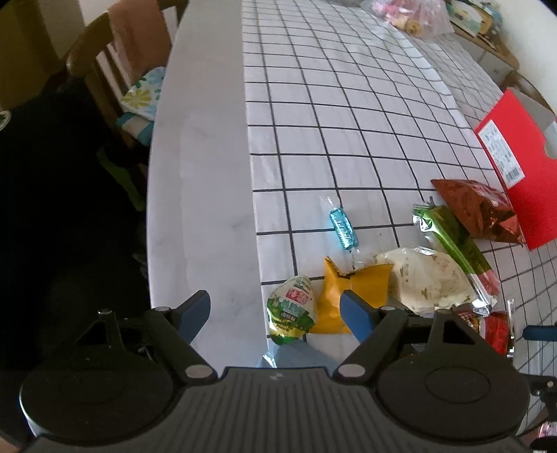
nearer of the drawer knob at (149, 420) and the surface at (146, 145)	Can't see any drawer knob
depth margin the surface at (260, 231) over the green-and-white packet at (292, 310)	3.6cm
